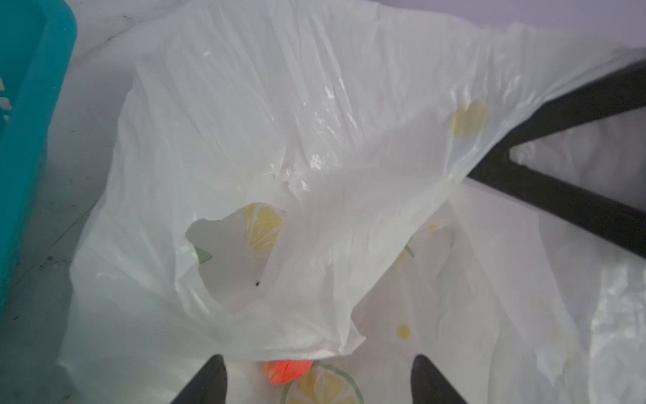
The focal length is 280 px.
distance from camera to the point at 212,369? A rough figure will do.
83 millimeters

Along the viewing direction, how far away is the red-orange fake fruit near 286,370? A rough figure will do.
207 millimeters

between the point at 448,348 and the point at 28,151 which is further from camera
the point at 448,348

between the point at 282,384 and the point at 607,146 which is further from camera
the point at 282,384

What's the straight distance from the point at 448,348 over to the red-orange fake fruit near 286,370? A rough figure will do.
179 millimeters

